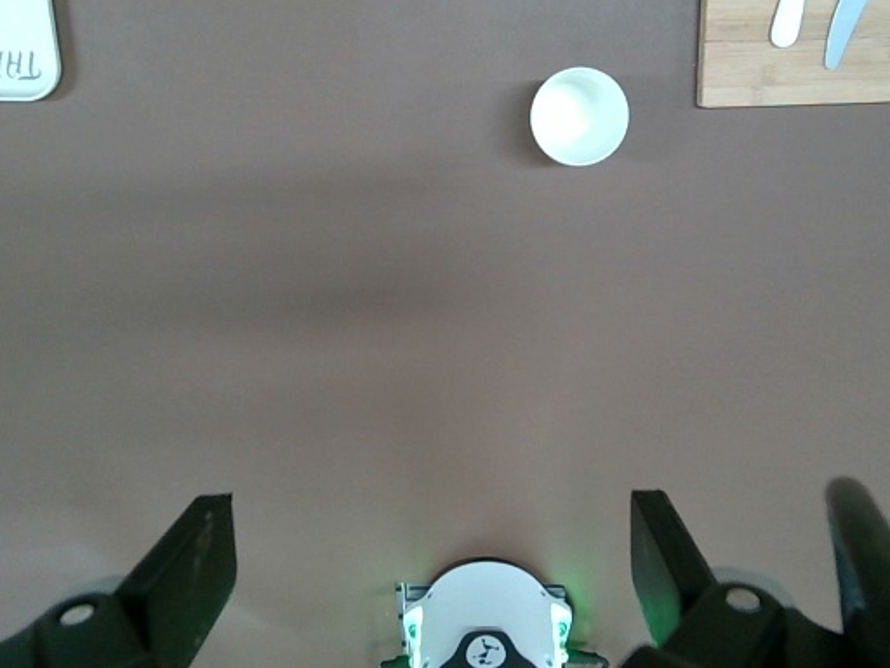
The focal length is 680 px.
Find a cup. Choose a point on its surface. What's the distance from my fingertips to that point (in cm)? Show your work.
Where the fingertips would meet: at (432, 501), depth: about 16.4 cm
Cup: at (579, 110), depth: about 55.8 cm
Ahead = object depth - fingertip depth = 55.8 - 16.4 = 39.4 cm
Right of the fingertips: about 9.6 cm
Down from the fingertips: about -18.1 cm
Straight-line distance = sqrt(ahead^2 + right^2 + down^2) = sqrt(39.4^2 + 9.6^2 + (-18.1)^2) = 44.4 cm
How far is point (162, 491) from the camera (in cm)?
71.7
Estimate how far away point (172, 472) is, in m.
0.710
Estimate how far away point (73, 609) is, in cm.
10.2
